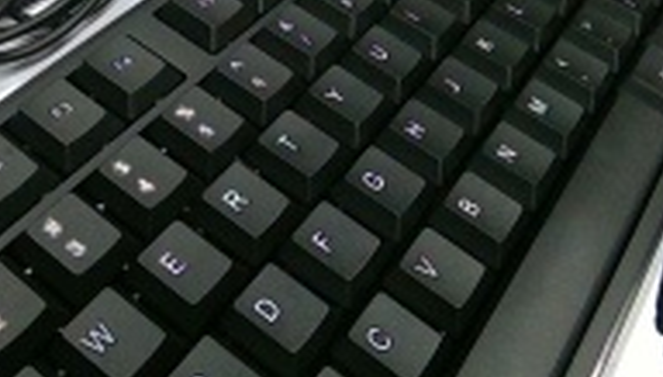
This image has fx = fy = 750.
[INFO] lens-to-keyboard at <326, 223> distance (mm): 152
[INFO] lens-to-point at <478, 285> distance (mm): 154
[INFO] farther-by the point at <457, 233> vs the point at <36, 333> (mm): 37
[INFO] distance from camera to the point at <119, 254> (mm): 138
